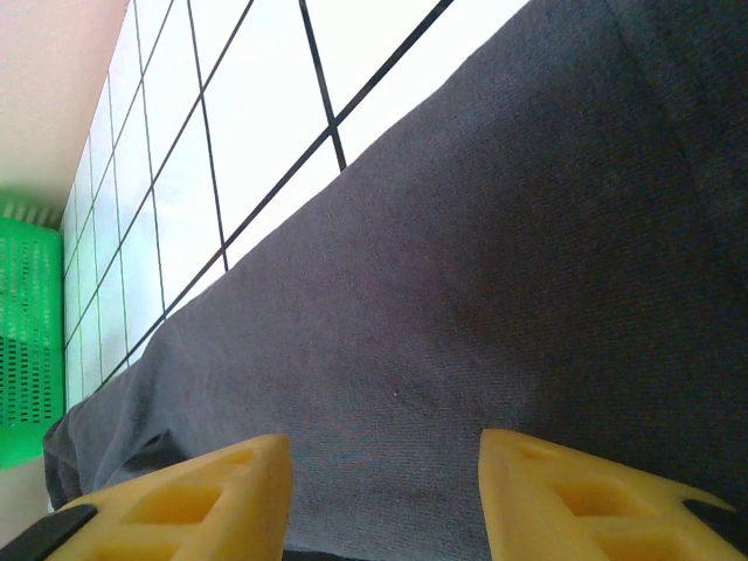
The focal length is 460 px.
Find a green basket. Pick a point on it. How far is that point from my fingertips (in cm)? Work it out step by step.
Where the fingertips would meet: at (383, 455), depth ≈ 9.3 cm
Green basket: at (29, 327), depth ≈ 58.6 cm
Ahead = object depth − fingertip depth = 58.6 − 9.3 = 49.3 cm
Right of the fingertips ≈ -44.3 cm
Down from the fingertips ≈ 2.0 cm
Distance = √(ahead² + right² + down²) = √(49.3² + (-44.3)² + 2.0²) = 66.3 cm
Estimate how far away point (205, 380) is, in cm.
22.0
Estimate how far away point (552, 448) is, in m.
0.079
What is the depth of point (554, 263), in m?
0.094
